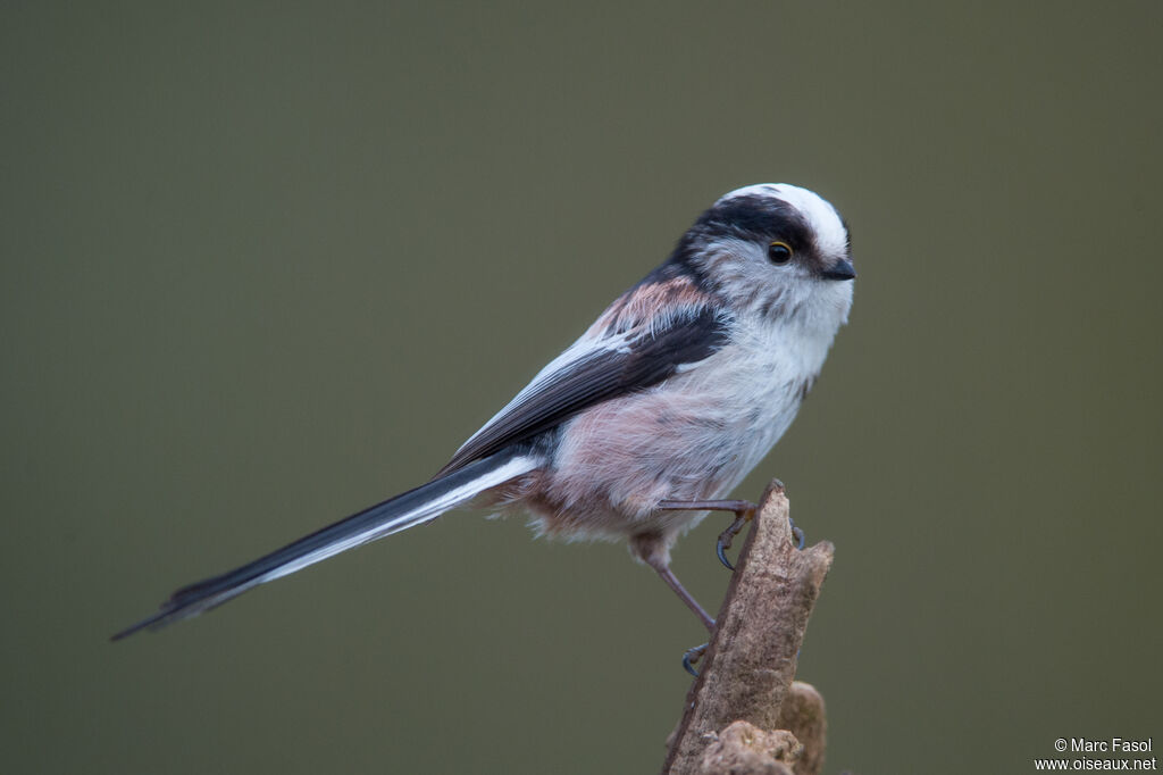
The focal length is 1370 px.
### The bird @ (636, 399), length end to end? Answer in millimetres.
Approx. 145 millimeters.

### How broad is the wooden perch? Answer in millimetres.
Approx. 17 millimeters.

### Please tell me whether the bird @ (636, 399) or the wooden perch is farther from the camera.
The bird.

